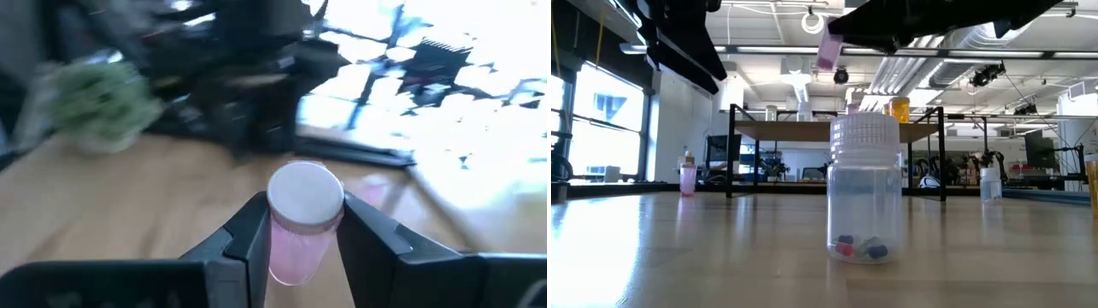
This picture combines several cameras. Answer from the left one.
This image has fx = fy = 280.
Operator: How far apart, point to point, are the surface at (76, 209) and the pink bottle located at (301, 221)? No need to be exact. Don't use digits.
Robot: fifteen inches
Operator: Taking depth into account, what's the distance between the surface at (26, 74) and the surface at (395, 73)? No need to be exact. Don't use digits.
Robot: one hundred eight inches
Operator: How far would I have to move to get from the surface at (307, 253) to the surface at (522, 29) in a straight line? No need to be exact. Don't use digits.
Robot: one hundred twenty-nine inches
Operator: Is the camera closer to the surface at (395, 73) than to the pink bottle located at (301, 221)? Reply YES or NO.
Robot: NO
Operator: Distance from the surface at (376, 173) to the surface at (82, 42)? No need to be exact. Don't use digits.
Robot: twenty-four inches
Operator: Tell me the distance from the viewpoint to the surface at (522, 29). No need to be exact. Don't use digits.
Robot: ninety-three inches
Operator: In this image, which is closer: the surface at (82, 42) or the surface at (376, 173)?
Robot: the surface at (82, 42)
